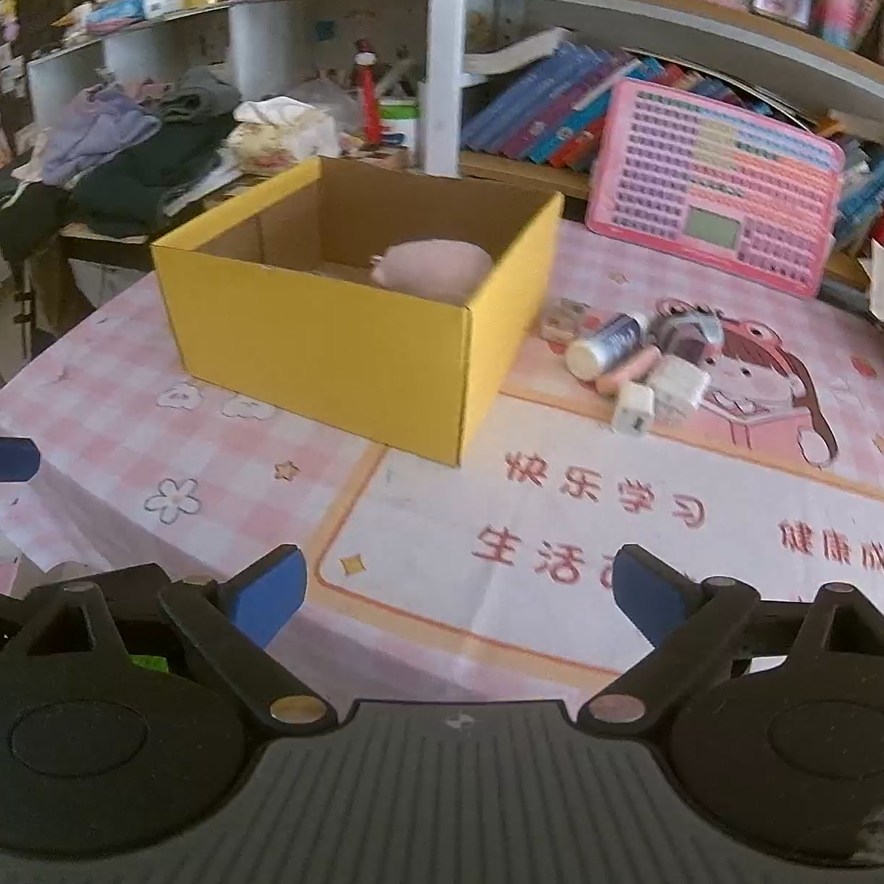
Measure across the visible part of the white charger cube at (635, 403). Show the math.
True size ~ 3.6 cm
Edges: (629, 433), (640, 383)
Size in pixels = sqrt((640 - 629)**2 + (433 - 383)**2) = 51 px
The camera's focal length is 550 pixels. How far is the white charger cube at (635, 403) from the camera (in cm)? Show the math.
Depth = focal length * true size / size in pixels = 550 * 3.6 / 51 = 38.8 cm
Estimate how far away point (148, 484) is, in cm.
31.9
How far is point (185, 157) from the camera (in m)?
0.60
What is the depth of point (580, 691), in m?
0.24
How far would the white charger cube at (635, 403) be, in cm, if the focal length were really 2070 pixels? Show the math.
Depth = focal length * true size / size in pixels = 2070 * 3.6 / 51 = 146.1 cm
